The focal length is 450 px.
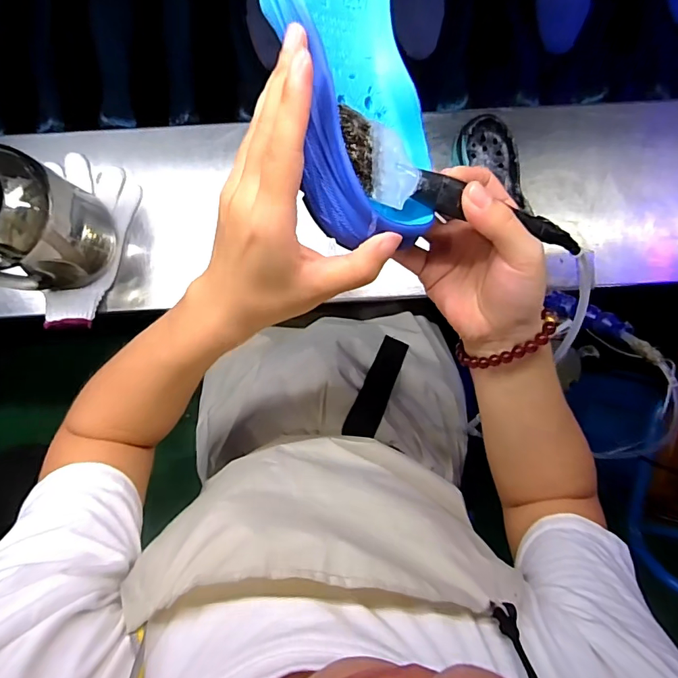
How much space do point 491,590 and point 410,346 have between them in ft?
1.179

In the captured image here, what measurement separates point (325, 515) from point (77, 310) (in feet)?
1.439

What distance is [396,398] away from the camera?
1.651ft

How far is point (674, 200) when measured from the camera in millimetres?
601

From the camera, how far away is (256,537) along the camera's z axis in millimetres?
234

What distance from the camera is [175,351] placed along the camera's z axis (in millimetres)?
282

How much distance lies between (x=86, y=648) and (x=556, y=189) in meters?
0.645

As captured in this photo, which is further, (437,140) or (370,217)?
(437,140)

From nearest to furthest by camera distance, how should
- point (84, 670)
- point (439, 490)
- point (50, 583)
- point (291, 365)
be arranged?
1. point (84, 670)
2. point (50, 583)
3. point (439, 490)
4. point (291, 365)

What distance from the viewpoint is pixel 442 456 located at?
18.98 inches

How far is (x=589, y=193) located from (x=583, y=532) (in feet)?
1.498

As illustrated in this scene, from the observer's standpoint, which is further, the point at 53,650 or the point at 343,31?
the point at 343,31

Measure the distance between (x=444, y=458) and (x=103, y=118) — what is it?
61.3cm

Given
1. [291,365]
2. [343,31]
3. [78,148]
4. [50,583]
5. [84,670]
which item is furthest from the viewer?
[78,148]

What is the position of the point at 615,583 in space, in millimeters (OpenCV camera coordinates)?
(160, 141, 263)

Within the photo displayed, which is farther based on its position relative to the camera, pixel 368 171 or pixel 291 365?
pixel 291 365

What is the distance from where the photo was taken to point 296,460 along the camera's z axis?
34.3 centimetres

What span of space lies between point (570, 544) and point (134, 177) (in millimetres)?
599

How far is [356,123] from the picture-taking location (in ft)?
0.728

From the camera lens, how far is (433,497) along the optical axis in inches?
14.73

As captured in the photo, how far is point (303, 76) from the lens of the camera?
0.193 m

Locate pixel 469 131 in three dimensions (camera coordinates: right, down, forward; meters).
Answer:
(0.158, -0.252, 0.550)

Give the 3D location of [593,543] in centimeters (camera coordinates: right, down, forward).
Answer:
(16.5, 13.3, 29.5)
